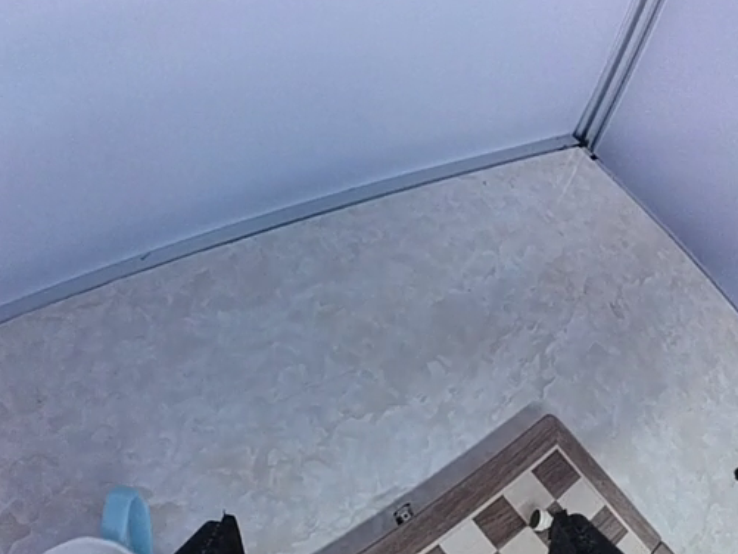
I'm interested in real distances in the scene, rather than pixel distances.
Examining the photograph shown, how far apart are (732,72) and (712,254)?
0.256 meters

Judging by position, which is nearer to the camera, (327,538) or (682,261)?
(327,538)

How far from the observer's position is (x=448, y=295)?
0.487 metres

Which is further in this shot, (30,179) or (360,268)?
(360,268)

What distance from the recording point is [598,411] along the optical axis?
1.395 ft

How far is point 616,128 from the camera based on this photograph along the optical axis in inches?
27.85

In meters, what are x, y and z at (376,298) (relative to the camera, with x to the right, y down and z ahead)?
(0.007, 0.019, 0.474)

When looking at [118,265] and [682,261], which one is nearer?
[118,265]

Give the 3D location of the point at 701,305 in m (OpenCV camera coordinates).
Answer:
(0.393, 0.032, 0.529)

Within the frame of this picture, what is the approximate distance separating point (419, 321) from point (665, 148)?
0.472 m

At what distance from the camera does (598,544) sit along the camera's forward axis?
0.248ft

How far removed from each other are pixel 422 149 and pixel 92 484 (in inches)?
19.24

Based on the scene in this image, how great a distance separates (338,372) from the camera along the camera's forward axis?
42.1 cm

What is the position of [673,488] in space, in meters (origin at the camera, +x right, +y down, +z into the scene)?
(0.271, 0.188, 0.382)

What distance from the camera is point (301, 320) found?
0.448 metres

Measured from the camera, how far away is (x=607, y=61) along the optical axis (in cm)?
64.5

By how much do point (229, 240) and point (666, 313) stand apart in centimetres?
47.6

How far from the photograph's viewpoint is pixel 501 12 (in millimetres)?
490

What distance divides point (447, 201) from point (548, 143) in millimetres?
244

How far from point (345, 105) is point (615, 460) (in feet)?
1.355

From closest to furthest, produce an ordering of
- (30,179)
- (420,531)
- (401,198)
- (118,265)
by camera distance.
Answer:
(420,531), (30,179), (118,265), (401,198)

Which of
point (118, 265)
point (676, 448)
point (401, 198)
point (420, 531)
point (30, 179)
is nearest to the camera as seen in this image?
point (420, 531)

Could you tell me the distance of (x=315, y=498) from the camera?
0.352m
